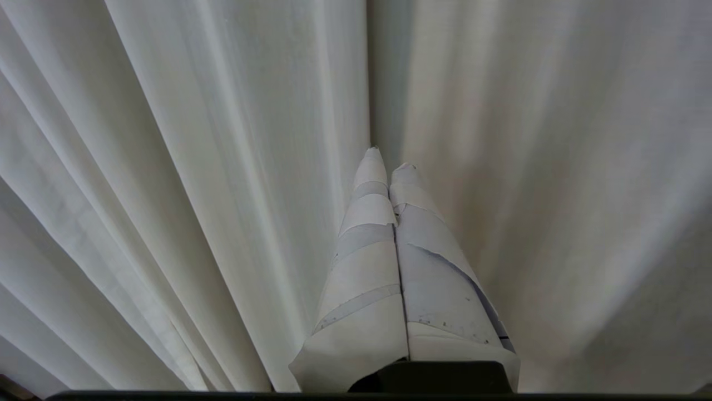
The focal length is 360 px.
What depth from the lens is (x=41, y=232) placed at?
473 millimetres

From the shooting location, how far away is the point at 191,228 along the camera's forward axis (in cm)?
51.1

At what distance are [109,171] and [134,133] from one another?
0.058 m

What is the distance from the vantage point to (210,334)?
656 millimetres

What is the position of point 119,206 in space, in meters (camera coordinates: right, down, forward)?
(-0.302, 0.000, 0.458)

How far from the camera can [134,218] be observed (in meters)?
0.466

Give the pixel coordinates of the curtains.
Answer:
(194,167)

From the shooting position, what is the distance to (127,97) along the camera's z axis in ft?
1.235

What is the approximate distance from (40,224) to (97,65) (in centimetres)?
24.9

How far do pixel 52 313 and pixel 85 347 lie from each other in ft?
0.355

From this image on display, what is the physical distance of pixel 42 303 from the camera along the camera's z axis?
0.543 metres

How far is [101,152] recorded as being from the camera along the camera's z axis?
404 mm

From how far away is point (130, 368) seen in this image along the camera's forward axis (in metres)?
0.703

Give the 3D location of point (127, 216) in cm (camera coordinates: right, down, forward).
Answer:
(-30.0, 1.3, 47.0)
